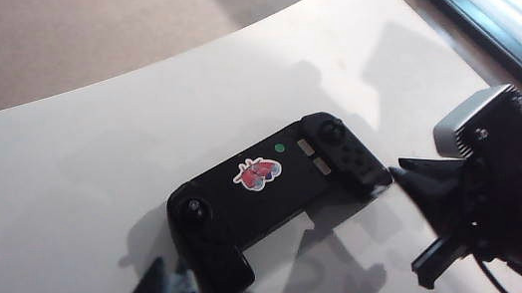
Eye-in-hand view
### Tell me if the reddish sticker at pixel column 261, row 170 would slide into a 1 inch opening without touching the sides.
no

